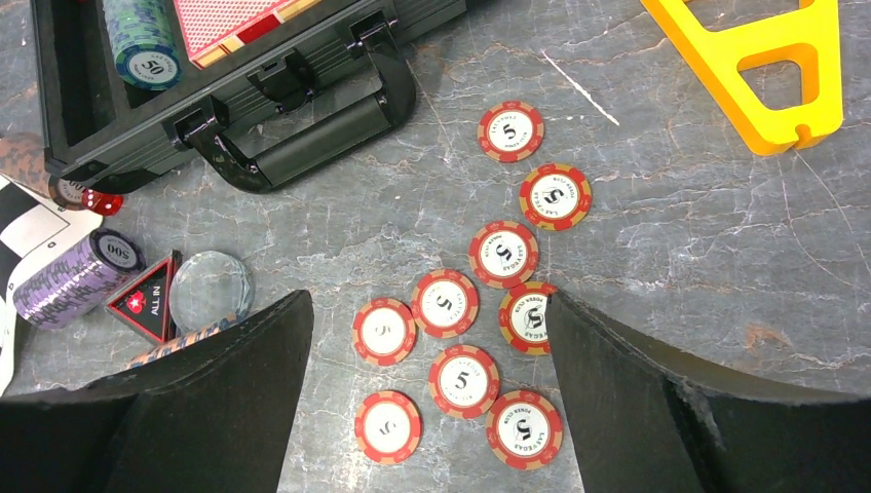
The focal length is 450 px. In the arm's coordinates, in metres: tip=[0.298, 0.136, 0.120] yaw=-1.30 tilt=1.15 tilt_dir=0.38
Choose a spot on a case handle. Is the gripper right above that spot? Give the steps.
Case handle: pixel (354, 125)
Spot straight below the gripper: (476, 322)
Error right in the image ≈ -0.070 m
Error up in the image ≈ 0.121 m
Image right, in the arm's axes = (cos(yaw), sin(yaw)) = (cos(-1.30), sin(-1.30)) = (0.267, -0.964)
Image up, in the arm's axes = (-sin(yaw), cos(yaw)) = (0.964, 0.267)
Move = error right × image right + error up × image up = -0.070 × (0.267, -0.964) + 0.121 × (0.964, 0.267) = (0.098, 0.100) m
Target = tip + move = (0.298, 0.136) + (0.098, 0.100) = (0.396, 0.236) m
Distance to move = √(0.098² + 0.100²) = 0.140 m
Lined up (within 0.02 m)? 0.140 ≥ 0.02, so no
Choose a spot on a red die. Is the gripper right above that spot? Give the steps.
Red die: pixel (101, 202)
Spot straight below the gripper: (476, 322)
Error right in the image ≈ -0.275 m
Error up in the image ≈ 0.092 m
Image right, in the arm's axes = (cos(yaw), sin(yaw)) = (cos(-1.30), sin(-1.30)) = (0.267, -0.964)
Image up, in the arm's axes = (-sin(yaw), cos(yaw)) = (0.964, 0.267)
Move = error right × image right + error up × image up = -0.275 × (0.267, -0.964) + 0.092 × (0.964, 0.267) = (0.015, 0.290) m
Target = tip + move = (0.298, 0.136) + (0.015, 0.290) = (0.313, 0.426) m
Distance to move = √(0.015² + 0.290²) = 0.290 m
Lined up (within 0.02 m)? 0.290 ≥ 0.02, so no
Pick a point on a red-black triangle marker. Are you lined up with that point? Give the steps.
Red-black triangle marker: pixel (137, 305)
Spot straight below the gripper: (476, 322)
Error right in the image ≈ -0.237 m
Error up in the image ≈ 0.016 m
Image right, in the arm's axes = (cos(yaw), sin(yaw)) = (cos(-1.30), sin(-1.30)) = (0.267, -0.964)
Image up, in the arm's axes = (-sin(yaw), cos(yaw)) = (0.964, 0.267)
Move = error right × image right + error up × image up = -0.237 × (0.267, -0.964) + 0.016 × (0.964, 0.267) = (-0.048, 0.233) m
Target = tip + move = (0.298, 0.136) + (-0.048, 0.233) = (0.250, 0.369) m
Distance to move = √((-0.048)² + 0.233²) = 0.238 m
Lined up (within 0.02 m)? 0.238 ≥ 0.02, so no
